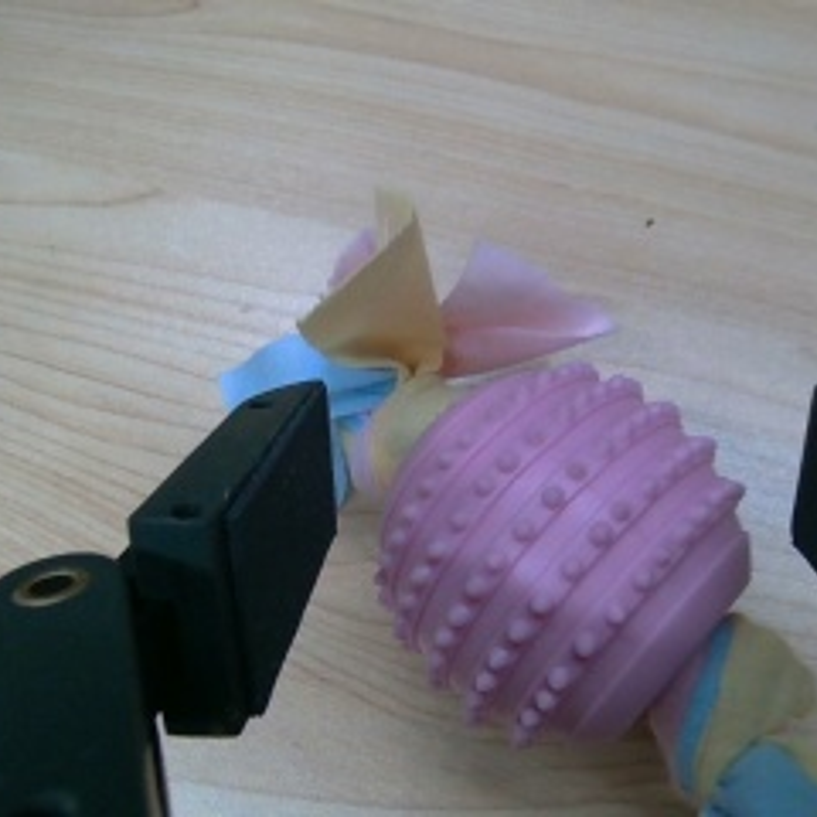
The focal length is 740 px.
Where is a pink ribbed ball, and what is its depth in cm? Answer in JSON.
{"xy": [563, 570], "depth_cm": 9.7}
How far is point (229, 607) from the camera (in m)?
0.069
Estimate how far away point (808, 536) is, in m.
0.101
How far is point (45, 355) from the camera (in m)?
0.169
